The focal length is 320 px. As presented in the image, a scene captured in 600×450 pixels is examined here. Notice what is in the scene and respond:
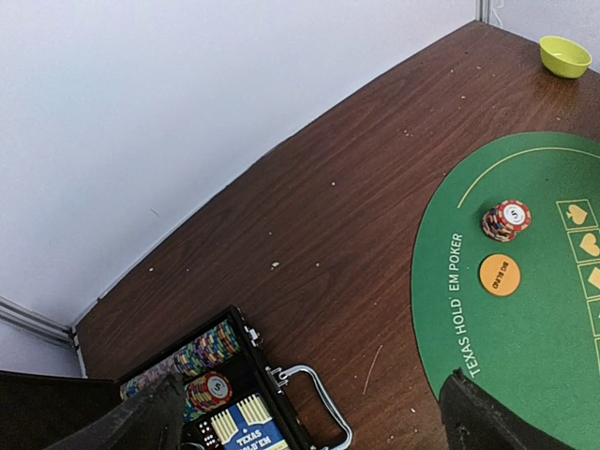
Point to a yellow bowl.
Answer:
(564, 54)

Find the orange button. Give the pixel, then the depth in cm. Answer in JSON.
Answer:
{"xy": [499, 275], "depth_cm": 30.5}

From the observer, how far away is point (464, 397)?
76 millimetres

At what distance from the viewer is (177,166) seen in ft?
1.423

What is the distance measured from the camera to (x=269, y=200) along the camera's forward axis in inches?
17.84

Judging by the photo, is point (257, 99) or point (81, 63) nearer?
point (81, 63)

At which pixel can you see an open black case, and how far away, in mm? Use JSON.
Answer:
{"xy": [225, 394], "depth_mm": 307}

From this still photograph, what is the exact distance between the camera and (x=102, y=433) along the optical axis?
0.175 feet

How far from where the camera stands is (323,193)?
432 millimetres

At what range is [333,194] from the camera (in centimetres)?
42.7

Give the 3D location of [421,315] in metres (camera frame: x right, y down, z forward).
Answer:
(0.119, 0.087, 0.313)

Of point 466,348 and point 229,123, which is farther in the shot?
point 229,123

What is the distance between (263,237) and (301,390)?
20.5cm

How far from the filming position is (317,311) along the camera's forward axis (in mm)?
350

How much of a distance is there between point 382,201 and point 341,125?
170 millimetres

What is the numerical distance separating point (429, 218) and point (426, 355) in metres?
0.164

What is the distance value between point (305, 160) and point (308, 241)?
14.2 cm

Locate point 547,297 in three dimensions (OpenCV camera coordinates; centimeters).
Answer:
(26.3, 7.1, 27.6)

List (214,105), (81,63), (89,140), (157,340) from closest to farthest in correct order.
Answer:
(81,63) → (89,140) → (157,340) → (214,105)

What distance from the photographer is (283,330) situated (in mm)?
349
